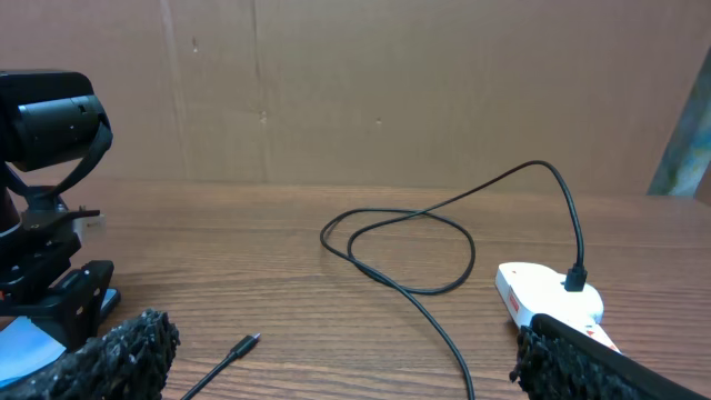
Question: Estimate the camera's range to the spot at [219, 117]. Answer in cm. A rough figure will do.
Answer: 60 cm

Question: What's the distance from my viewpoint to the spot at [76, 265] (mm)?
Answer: 419 mm

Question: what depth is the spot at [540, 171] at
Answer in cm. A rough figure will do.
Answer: 61 cm

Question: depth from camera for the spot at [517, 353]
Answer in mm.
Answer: 310 mm

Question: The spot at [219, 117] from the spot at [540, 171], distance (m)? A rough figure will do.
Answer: 0.55 m

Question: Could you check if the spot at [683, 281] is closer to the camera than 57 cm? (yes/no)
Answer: yes

